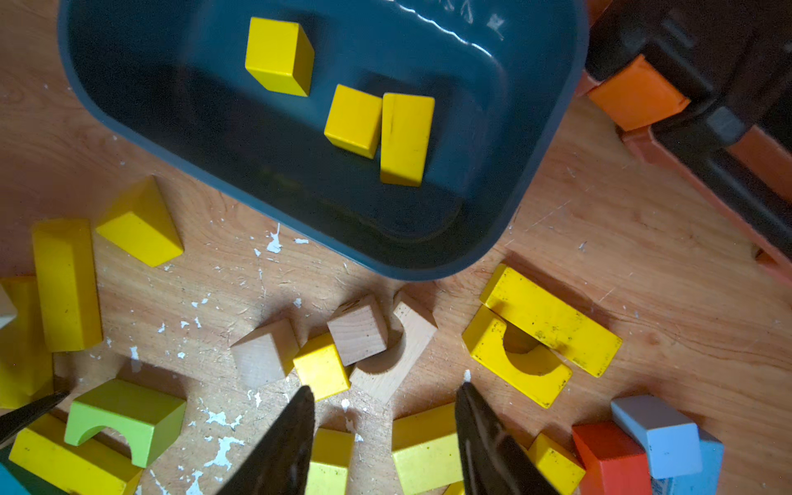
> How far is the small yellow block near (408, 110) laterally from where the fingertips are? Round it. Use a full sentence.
The sideways correction needed to align the end effector with the small yellow block near (408, 110) is 0.01 metres to the right.
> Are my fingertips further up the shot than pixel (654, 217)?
No.
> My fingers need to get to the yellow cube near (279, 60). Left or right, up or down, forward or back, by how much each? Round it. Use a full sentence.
Getting the fingertips onto the yellow cube near (279, 60) requires moving 0.07 metres to the left, 0.10 metres up and 0.13 metres forward.
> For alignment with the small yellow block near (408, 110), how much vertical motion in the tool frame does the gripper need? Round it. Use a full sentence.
Looking through the wrist camera, the vertical separation between the gripper's forward line and the small yellow block near (408, 110) is 0.08 metres up.
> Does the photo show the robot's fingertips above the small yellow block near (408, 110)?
No.
